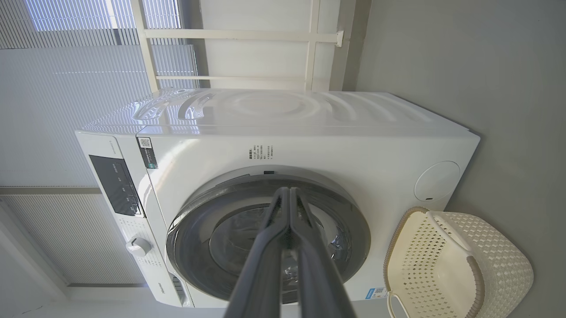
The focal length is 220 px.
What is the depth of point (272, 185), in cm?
38.1
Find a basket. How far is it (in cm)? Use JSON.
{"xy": [458, 270], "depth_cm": 49.9}
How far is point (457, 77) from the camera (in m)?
0.489
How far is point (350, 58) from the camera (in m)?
0.992
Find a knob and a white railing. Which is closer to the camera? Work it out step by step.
Knob: pixel (138, 246), depth ≈ 49.7 cm
White railing: pixel (311, 36), depth ≈ 98.3 cm
Depths: 49.7 < 98.3
Closer to the camera: knob
